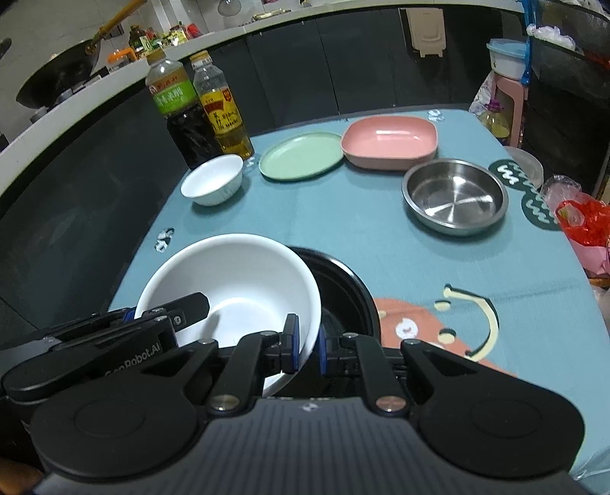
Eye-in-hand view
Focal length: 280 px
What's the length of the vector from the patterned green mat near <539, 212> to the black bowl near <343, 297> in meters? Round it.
About 0.26 m
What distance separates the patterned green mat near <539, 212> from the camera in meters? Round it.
About 0.25 m
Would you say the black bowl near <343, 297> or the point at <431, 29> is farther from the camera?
The point at <431, 29>
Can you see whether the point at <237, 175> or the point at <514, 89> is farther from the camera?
The point at <514, 89>
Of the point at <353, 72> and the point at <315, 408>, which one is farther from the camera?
The point at <353, 72>
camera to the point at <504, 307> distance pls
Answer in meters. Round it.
About 0.20 m
